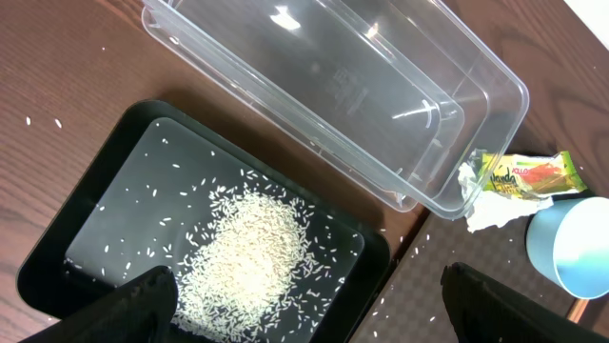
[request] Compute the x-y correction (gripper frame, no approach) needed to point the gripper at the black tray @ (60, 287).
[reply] left by 0.210 metres, then down by 0.132 metres
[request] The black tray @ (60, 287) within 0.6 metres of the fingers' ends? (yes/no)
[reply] yes
